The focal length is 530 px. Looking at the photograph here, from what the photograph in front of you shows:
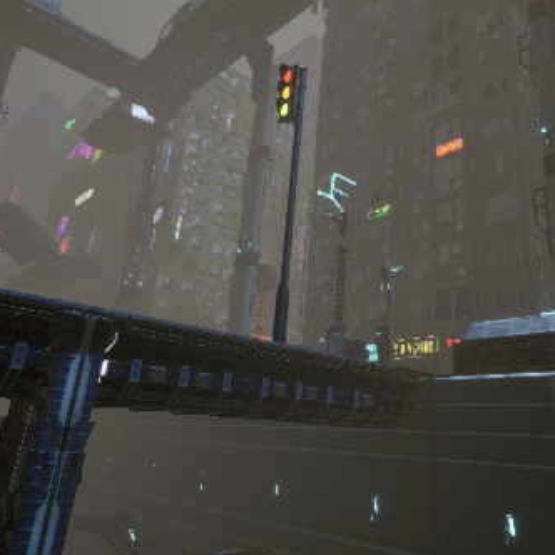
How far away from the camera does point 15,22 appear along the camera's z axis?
153ft

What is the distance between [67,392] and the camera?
13.0 metres

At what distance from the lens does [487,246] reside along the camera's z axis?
3232 centimetres

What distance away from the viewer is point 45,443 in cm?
1254

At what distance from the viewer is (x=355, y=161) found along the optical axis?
44.2m

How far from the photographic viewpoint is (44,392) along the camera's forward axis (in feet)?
49.9

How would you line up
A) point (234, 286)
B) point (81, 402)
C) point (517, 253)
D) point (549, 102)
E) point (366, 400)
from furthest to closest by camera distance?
point (234, 286)
point (517, 253)
point (549, 102)
point (366, 400)
point (81, 402)

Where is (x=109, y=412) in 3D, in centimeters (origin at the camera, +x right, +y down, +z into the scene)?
(-1173, 939, 4149)

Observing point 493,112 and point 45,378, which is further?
point 493,112

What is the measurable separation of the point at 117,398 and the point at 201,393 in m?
2.28

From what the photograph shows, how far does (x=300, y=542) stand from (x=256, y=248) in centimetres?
2148

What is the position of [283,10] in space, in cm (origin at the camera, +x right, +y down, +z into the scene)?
(57, -2144, 4116)

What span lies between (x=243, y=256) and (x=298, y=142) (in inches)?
904

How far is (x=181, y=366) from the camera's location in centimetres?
1473

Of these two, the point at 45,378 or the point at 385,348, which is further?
the point at 385,348

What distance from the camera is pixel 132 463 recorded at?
37293 mm

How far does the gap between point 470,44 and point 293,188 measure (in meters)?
27.1

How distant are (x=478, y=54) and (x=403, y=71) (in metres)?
6.66

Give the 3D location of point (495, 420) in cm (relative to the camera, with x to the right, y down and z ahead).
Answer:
(749, 480, 1796)

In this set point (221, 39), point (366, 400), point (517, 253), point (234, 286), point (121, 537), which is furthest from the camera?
point (221, 39)

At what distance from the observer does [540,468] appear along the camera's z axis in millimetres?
16468

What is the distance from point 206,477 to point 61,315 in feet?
62.9

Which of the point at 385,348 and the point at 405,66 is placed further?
the point at 405,66
